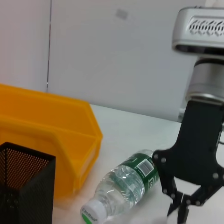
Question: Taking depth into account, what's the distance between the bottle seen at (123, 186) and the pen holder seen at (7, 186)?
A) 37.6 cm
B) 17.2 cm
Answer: B

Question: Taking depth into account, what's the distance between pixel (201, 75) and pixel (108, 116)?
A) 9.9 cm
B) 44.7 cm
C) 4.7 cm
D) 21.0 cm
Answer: B

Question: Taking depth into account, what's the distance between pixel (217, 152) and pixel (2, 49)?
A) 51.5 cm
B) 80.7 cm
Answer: A

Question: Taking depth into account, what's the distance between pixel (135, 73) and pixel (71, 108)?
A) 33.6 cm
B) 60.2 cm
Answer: A

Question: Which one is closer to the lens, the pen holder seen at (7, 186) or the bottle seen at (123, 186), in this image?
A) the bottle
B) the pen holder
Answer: B

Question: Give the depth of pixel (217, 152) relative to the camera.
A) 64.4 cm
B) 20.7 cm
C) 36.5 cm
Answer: A

